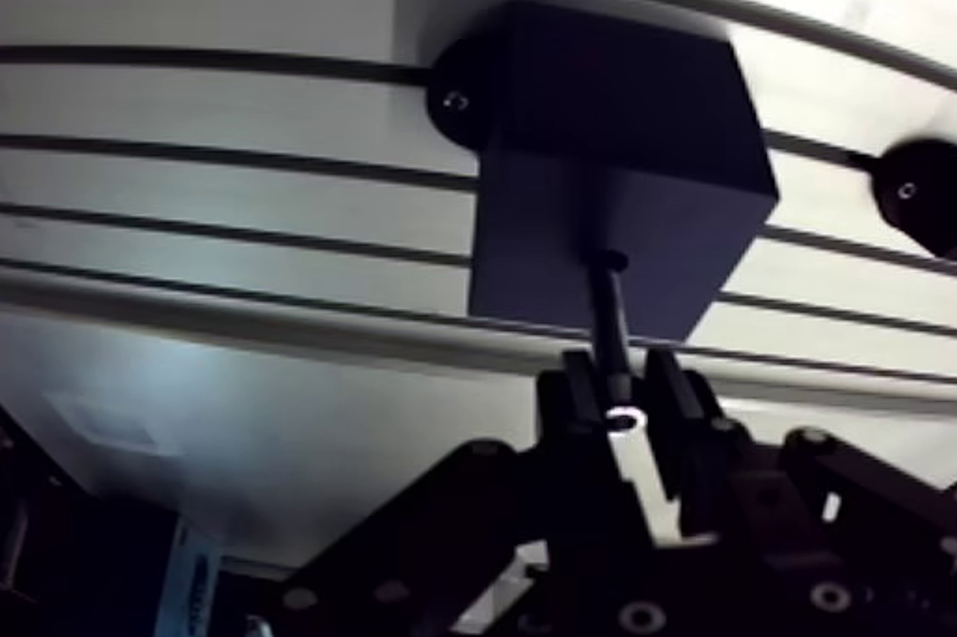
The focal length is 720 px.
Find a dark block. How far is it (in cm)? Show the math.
Pixel: (624, 166)
Endpoints: (481, 157), (775, 192)
Apparent span = √((775 − 481)² + (192 − 157)²) = 296 px
True span ≈ 7.8 cm
Distance from the camera = focal length × true span ÷ apparent span = 720 × 7.8 ÷ 296 = 19.0 cm
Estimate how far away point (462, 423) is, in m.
0.43
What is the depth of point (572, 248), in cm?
19.7
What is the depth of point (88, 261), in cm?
33.5
